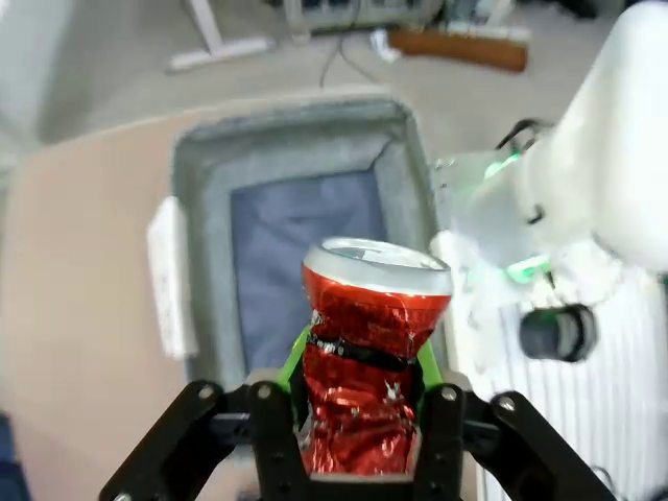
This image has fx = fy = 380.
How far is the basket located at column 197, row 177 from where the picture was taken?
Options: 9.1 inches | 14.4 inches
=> 14.4 inches
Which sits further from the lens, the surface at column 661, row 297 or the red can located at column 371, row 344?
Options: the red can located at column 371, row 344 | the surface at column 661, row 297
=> the surface at column 661, row 297
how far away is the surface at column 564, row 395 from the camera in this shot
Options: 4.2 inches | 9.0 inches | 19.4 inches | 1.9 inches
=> 19.4 inches
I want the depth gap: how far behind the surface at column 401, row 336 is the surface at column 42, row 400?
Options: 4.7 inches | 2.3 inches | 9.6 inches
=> 9.6 inches
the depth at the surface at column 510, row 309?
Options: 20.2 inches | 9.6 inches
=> 20.2 inches
